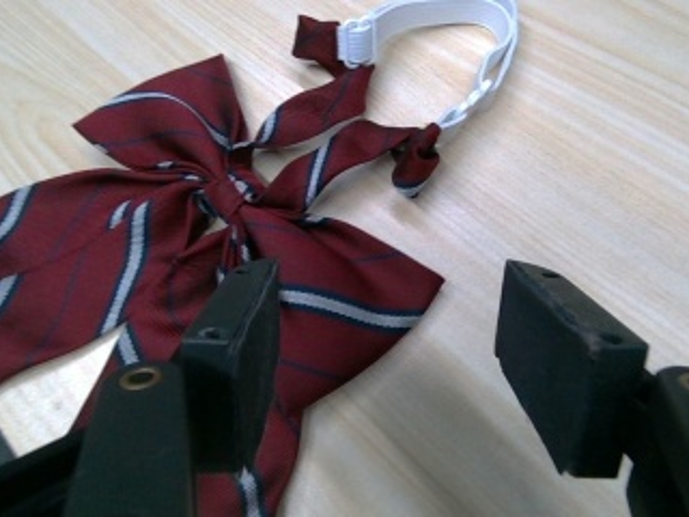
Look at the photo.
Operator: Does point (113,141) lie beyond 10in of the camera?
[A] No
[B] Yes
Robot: [A] No
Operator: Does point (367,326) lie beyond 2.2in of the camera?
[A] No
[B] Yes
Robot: [B] Yes
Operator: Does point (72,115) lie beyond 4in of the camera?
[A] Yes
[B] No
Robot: [A] Yes
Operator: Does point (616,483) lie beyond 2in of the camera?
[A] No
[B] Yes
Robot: [B] Yes
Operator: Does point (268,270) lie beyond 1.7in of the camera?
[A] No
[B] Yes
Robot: [B] Yes
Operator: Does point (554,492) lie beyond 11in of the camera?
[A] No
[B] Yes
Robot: [A] No
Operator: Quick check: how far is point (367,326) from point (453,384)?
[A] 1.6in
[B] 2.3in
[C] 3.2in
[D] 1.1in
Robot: [D] 1.1in
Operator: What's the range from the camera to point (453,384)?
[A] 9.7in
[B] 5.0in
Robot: [B] 5.0in
